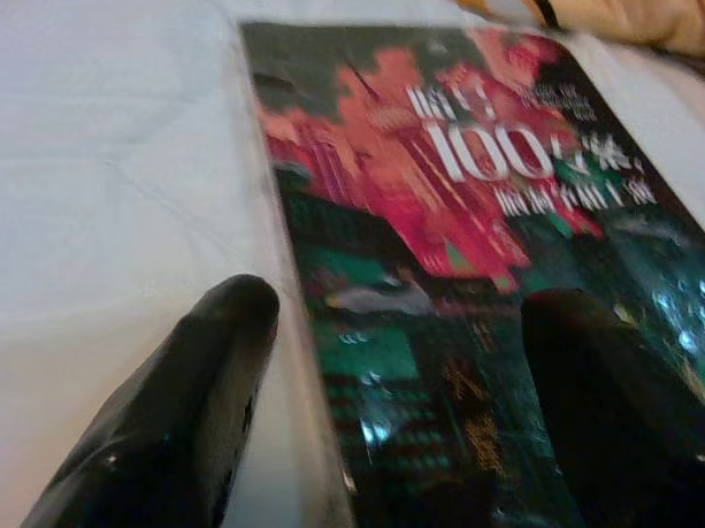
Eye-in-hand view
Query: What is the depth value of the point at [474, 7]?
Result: 24.7 centimeters.
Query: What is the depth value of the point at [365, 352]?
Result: 10.9 centimeters.
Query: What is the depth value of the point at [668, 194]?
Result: 17.5 centimeters.
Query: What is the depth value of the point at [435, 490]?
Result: 9.4 centimeters.
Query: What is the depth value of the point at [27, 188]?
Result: 12.3 centimeters.
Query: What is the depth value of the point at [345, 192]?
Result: 13.7 centimeters.
